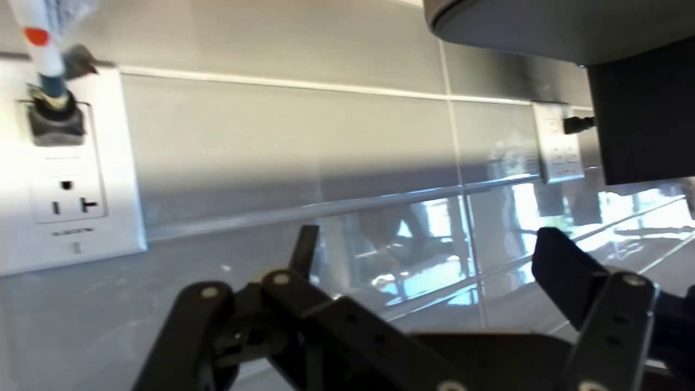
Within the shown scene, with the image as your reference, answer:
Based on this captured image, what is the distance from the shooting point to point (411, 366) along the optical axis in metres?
0.074

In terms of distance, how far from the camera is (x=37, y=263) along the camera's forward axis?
0.720 ft

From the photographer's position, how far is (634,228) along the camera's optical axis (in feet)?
2.515

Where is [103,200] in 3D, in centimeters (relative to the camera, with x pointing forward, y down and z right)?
(24.0, 0.2, -14.8)

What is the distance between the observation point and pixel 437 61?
17.22 inches

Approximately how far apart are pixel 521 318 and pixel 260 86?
0.420 m

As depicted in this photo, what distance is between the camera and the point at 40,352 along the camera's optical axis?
0.219 metres

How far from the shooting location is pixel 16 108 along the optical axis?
21.7 cm

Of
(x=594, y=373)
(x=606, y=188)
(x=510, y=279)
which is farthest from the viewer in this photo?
(x=606, y=188)

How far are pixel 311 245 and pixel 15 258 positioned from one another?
184 mm

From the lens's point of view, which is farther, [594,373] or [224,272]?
[224,272]

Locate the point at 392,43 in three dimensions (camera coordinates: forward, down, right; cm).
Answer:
(39.4, -15.2, 4.2)

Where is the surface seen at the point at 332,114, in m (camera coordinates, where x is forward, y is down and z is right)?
(0.346, -0.072, -0.015)

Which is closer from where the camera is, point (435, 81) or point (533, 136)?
point (435, 81)

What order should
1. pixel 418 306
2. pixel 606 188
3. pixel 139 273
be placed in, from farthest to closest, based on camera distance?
1. pixel 606 188
2. pixel 418 306
3. pixel 139 273

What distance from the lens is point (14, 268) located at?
0.214 metres

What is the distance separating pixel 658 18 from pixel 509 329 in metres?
0.351

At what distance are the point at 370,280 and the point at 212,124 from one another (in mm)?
187

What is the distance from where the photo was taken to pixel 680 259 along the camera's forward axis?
0.923m

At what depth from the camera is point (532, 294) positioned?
525 millimetres

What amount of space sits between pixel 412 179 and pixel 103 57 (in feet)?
0.904

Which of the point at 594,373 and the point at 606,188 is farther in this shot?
the point at 606,188
